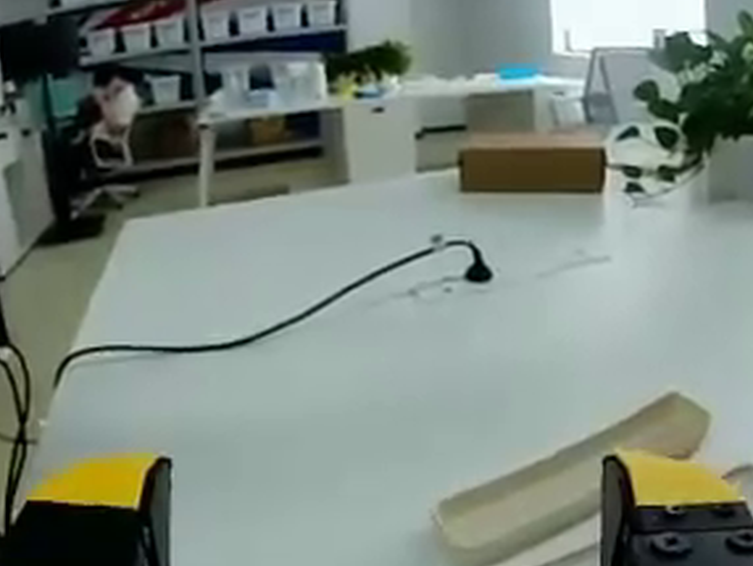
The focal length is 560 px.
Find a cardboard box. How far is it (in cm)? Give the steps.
Position in the image: (498, 161)
Edge pixels: (462, 161), (604, 161)
Apparent size = 604 - 462 = 142 px
Actual size ≈ 29.1 cm
Distance from the camera = focal length · actual size / apparent size = 560 · 29.1 / 142 = 114.8 cm
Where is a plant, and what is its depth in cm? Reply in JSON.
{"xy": [751, 82], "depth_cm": 93.7}
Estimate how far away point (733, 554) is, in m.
0.066
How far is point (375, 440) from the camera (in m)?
0.443
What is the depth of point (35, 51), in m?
3.470
